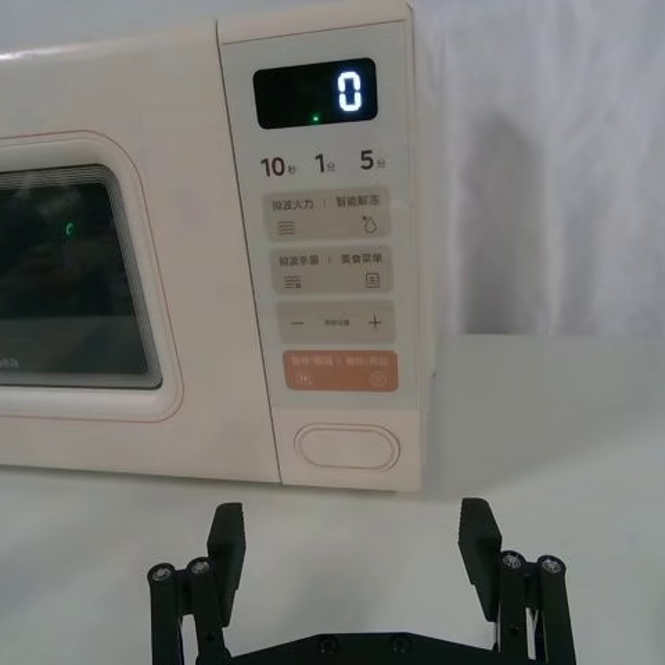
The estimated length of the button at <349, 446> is 2.2in.
